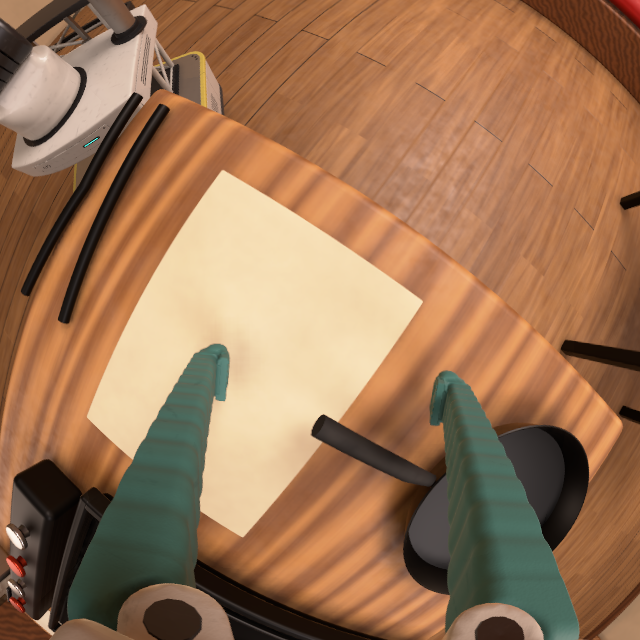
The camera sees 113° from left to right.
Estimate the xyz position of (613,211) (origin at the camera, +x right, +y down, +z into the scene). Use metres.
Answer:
(1.357, -0.502, 0.998)

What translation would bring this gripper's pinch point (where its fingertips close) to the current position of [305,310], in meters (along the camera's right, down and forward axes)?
(-0.025, -0.068, 0.026)

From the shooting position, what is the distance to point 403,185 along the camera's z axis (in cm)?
103.7

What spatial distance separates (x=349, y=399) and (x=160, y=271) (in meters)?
0.247

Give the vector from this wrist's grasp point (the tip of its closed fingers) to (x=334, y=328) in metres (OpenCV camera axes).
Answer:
(0.004, -0.050, 0.025)

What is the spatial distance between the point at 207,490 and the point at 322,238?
1.046 ft

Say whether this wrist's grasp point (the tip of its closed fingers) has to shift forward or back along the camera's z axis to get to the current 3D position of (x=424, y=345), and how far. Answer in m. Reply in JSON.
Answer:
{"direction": "forward", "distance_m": 0.027}

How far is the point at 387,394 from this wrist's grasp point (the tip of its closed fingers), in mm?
70

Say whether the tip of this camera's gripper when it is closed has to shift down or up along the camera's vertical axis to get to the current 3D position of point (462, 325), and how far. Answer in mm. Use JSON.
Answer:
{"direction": "up", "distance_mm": 53}

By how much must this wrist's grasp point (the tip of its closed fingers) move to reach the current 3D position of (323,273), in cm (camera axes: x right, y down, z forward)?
(-0.7, -10.5, 2.3)

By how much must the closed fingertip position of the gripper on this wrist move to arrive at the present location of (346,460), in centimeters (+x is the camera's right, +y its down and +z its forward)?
(1.9, 9.5, 3.5)

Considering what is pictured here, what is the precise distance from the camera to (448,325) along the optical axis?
0.322m

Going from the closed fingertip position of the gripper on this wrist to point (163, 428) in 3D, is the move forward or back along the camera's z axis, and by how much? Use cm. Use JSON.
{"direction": "back", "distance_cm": 18.7}

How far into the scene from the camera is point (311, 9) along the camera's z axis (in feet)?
3.304

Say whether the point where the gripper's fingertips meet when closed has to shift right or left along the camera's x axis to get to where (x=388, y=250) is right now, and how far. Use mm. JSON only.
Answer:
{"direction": "right", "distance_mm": 60}

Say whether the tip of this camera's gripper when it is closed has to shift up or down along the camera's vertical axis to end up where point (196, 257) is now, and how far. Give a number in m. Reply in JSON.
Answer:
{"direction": "up", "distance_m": 0.126}

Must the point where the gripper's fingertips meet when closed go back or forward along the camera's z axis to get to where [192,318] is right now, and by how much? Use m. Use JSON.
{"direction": "forward", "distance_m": 0.030}

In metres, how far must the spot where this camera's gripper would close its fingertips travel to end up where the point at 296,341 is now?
0.057

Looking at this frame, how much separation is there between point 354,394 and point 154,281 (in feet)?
0.821

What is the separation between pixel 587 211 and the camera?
1.007 metres
